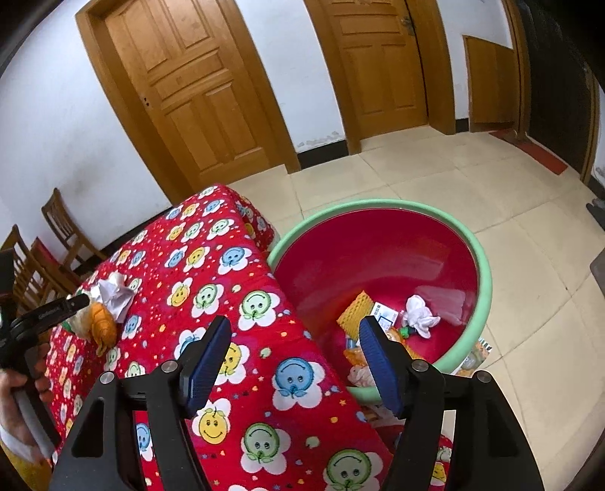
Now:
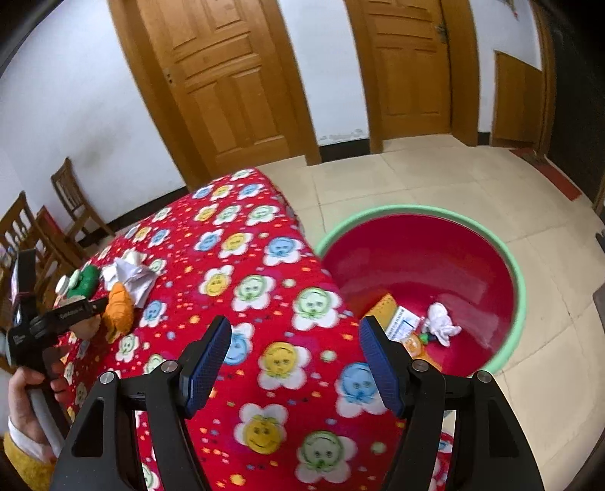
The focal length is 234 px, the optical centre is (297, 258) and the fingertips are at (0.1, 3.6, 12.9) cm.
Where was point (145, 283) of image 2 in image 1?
[124, 300]
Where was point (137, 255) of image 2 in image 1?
[119, 276]
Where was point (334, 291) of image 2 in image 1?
[275, 292]
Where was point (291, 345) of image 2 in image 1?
[236, 344]
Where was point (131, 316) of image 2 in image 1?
[114, 331]
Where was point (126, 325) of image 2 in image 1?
[111, 339]
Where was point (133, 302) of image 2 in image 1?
[114, 318]
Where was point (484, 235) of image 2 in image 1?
[445, 220]
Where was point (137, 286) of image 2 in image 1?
[118, 304]
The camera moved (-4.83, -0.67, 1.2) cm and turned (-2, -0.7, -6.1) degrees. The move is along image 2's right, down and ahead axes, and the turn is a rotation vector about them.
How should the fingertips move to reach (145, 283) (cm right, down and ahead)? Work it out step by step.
Same point in image 1: (124, 300)
Lens distortion: too large to triangulate
Depth ~ 23.5 cm
Right of the camera ~ -18.2 cm
Down from the camera ~ 2.9 cm
Offset = (right, down, depth) - fingertips = (-18.2, 2.9, 23.5) - (0.1, 3.6, 12.9) = (-18.3, -0.7, 10.6) cm
Between the fingers? no
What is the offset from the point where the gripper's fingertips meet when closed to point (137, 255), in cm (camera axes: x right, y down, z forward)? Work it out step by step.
Same point in image 1: (119, 276)
Lens distortion: too large to triangulate
Depth ~ 26.4 cm
Right of the camera ~ -21.8 cm
Down from the camera ~ -0.4 cm
Offset = (right, down, depth) - fingertips = (-21.8, -0.4, 26.4) - (0.1, 3.6, 12.9) = (-21.9, -4.0, 13.5) cm
Between the fingers? no
